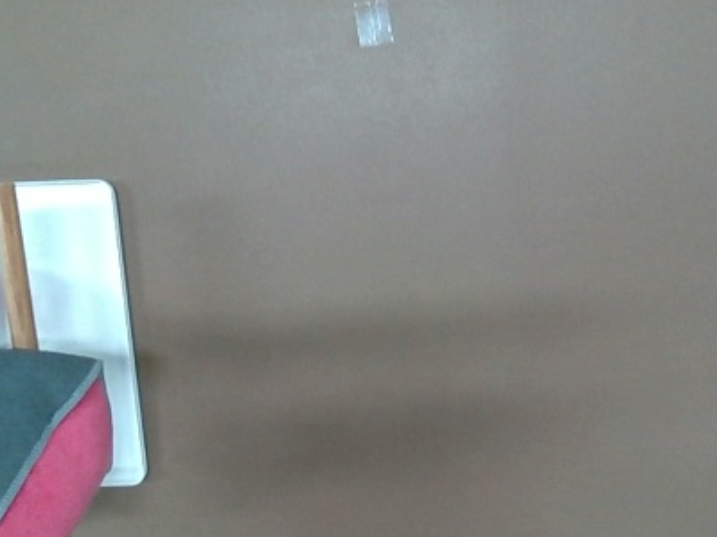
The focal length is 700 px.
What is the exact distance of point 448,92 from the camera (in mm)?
509

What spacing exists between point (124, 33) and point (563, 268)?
36.2cm

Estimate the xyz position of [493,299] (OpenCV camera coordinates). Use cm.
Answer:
(10.4, 2.4, 52.8)

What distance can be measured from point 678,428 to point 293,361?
31.1 centimetres

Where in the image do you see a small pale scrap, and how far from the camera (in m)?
(374,22), 0.505 m

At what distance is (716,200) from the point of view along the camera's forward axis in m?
0.51

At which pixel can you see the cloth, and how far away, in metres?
(0, 437), 0.433 metres

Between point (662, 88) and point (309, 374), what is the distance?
1.109 feet

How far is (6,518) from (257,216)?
25.9cm

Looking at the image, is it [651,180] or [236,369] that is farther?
[236,369]

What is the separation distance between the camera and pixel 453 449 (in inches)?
21.53

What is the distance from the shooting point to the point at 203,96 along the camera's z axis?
0.52 meters

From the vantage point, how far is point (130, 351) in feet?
1.78

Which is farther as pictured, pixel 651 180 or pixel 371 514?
pixel 371 514

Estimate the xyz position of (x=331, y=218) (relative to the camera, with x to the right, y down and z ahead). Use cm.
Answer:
(-1.9, -3.7, 52.6)

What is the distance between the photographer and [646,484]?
0.54 meters

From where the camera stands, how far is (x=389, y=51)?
0.51m

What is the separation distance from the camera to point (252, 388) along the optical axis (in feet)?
1.79
